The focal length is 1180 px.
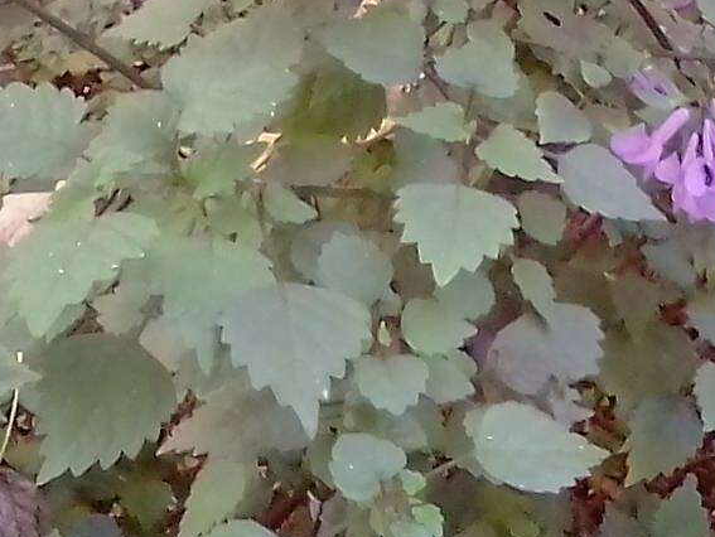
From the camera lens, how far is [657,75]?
3.19ft

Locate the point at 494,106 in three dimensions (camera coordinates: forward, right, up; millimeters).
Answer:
(854, 101, 119)

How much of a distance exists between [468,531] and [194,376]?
26 centimetres

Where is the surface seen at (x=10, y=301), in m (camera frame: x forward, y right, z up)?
(0.65, -0.18, -0.02)

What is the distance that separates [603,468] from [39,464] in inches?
24.5

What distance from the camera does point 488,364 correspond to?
87 centimetres

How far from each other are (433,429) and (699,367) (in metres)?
0.31

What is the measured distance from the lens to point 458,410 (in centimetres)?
88

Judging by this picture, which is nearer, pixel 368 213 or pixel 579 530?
pixel 368 213

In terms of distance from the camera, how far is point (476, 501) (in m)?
0.94

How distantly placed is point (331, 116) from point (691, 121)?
0.29m

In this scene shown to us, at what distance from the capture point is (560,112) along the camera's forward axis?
82cm

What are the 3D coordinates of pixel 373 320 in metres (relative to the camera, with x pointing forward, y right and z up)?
(0.82, 0.01, -0.04)

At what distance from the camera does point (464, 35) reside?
33.0 inches

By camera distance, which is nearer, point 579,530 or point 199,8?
point 199,8

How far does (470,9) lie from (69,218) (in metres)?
0.36

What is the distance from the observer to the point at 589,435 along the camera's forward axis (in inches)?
52.7

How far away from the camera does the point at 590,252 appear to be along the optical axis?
3.54ft

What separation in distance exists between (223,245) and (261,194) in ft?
0.31

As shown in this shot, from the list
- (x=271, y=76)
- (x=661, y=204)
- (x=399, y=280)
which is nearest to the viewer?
(x=271, y=76)

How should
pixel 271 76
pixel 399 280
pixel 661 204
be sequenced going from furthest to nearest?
pixel 661 204 > pixel 399 280 > pixel 271 76

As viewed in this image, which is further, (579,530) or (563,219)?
(579,530)

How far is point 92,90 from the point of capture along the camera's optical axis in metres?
1.89
